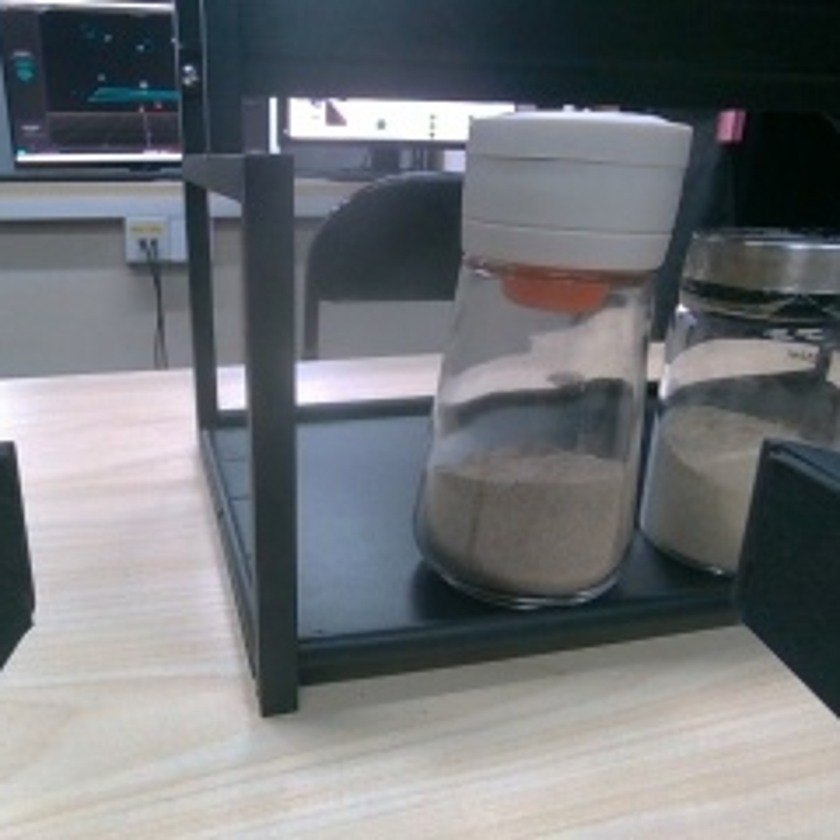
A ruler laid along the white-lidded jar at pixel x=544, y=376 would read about 14.6 centimetres.
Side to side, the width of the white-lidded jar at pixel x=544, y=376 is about 6.0 centimetres.
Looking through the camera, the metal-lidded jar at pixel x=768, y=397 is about 25.8 centimetres away.
